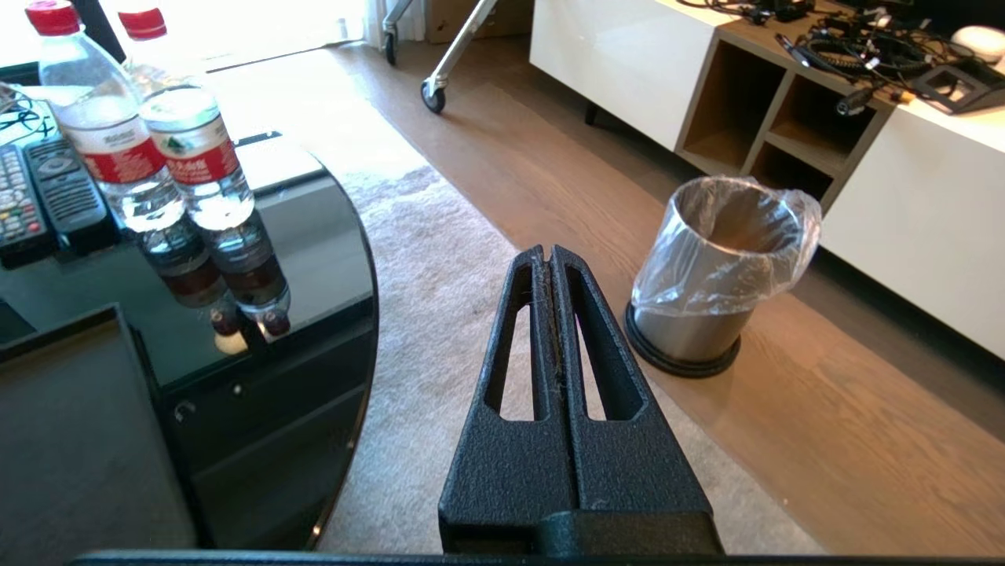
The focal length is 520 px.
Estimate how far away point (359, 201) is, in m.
1.244
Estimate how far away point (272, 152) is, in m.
0.615
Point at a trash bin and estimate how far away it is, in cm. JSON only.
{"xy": [678, 301], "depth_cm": 78.5}
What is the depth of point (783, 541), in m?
0.764
